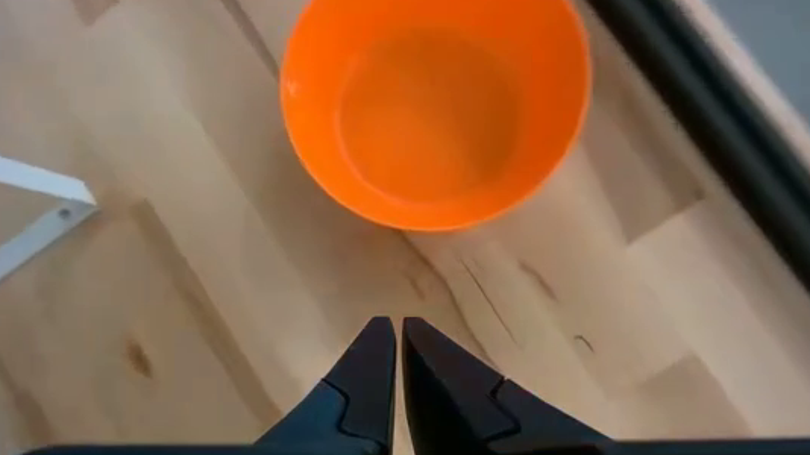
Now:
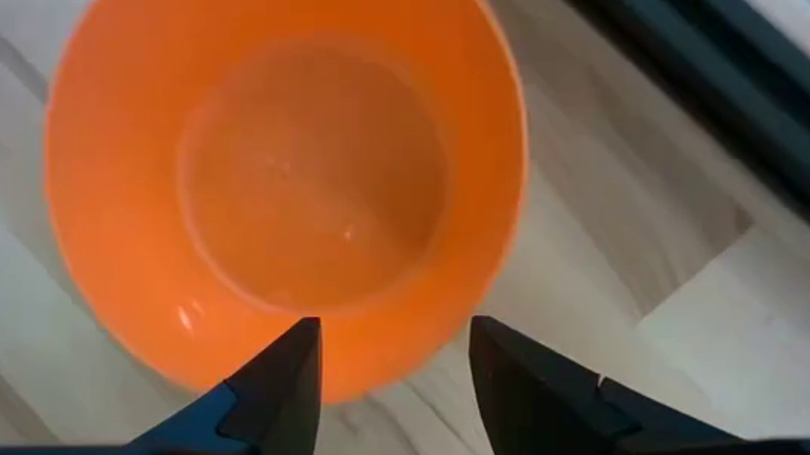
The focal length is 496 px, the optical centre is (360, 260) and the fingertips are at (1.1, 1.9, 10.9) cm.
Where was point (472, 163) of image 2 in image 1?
[540, 120]
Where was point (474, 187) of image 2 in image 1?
[538, 135]
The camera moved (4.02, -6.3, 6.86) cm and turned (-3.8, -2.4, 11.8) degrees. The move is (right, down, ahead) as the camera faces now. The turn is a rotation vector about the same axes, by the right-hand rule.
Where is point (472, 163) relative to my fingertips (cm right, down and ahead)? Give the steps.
Same point in image 1: (540, 120)
Lens distortion: small
With the camera's turn undone = (540, 120) rotated by (3.8, 2.4, -11.8) degrees = (531, 44)
Shift in y = 44 - 163 = -119 px
Pixels from centre = 44 - 260 = -216 px
Depth = (focal length * move down - pixels from centre * move ahead) / shift = (496 * (-6.3) - (-216) * 6.86) / (-119) = (-3124.8 - (-1481.76)) / (-119) = -1643.04 / (-119) = 13.8 cm
Right of the camera = (x - centre x) * depth / focal length = (472 - 360) * 13.8 / 496 = 3.1 cm
Down from the camera = (y - centre y) * depth / focal length = (163 - 260) * 13.8 / 496 = -2.7 cm
From the fingertips = (right, down, depth) - fingertips = (3.1, -2.7, 13.8) - (1.1, 1.9, 10.9) = (2.0, -4.6, 2.9) cm
If I closed now, would that point be between the fingertips? no
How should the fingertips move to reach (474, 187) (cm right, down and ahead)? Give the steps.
Same point in image 1: (538, 135)
Lens distortion: small
With the camera's turn undone = (538, 135) rotated by (3.8, 2.4, -11.8) degrees = (532, 60)
Shift in y = 60 - 187 = -127 px
Pixels from centre = 60 - 260 = -200 px
Depth = (focal length * move down - pixels from centre * move ahead) / shift = (496 * (-6.3) - (-200) * 6.86) / (-127) = (-3124.8 - (-1372)) / (-127) = -1752.8 / (-127) = 13.8 cm
Right of the camera = (x - centre x) * depth / focal length = (474 - 360) * 13.8 / 496 = 3.2 cm
Down from the camera = (y - centre y) * depth / focal length = (187 - 260) * 13.8 / 496 = -2.0 cm
From the fingertips = (right, down, depth) - fingertips = (3.2, -2.0, 13.8) - (1.1, 1.9, 10.9) = (2.1, -3.9, 2.9) cm
If I closed now, would that point be between the fingertips? no
